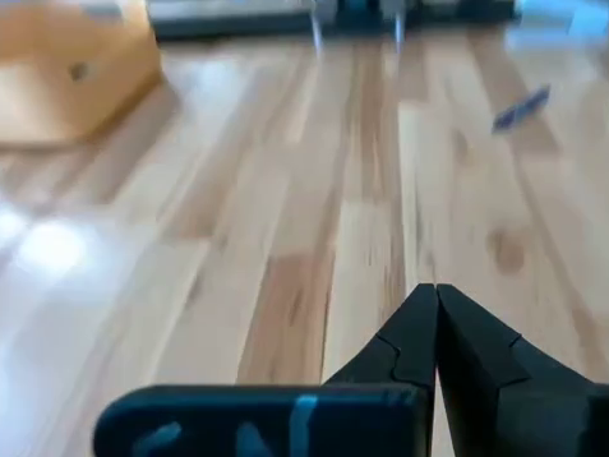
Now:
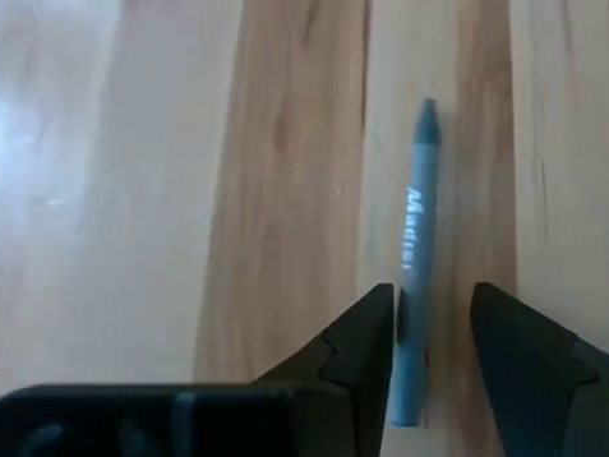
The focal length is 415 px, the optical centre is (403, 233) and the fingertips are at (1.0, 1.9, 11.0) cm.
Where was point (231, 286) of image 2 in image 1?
out of view
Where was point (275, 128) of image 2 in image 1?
[270, 366]
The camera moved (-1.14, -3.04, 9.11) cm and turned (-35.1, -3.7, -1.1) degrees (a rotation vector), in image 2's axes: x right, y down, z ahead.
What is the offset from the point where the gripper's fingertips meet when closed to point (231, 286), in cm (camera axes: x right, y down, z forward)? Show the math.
Match in image 1: out of view, so can't triangulate
Depth by eye ~ 11.4 cm
Right of the camera = (x - centre x) * depth / focal length = (231 - 403) * 11.4 / 415 = -4.7 cm
Down from the camera = (y - centre y) * depth / focal length = (286 - 233) * 11.4 / 415 = 1.5 cm
From the fingertips = (right, down, depth) - fingertips = (-4.7, 1.5, 11.4) - (1.0, 1.9, 11.0) = (-5.7, -0.4, 0.4) cm
If I closed now, would that point be between the fingertips? no
